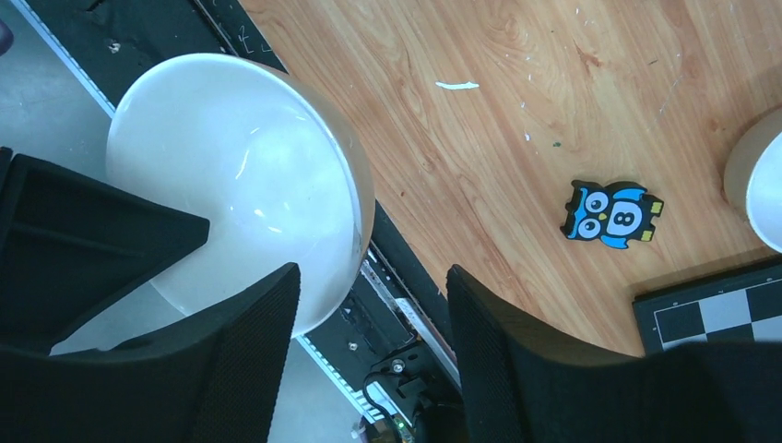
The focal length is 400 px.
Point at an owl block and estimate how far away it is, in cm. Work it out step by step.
Location: (611, 211)
Edge pixels: (567, 204), (651, 220)
Size in pixels = √((651 - 567)² + (220 - 204)²) = 86 px
Actual size ≈ 6.6 cm
Depth = focal length × actual size / size in pixels = 400 × 6.6 / 86 = 30.7 cm
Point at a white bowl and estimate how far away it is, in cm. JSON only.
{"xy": [234, 148], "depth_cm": 18.4}
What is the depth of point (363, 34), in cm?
31.1
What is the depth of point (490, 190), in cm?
34.5
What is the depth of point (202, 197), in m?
0.19
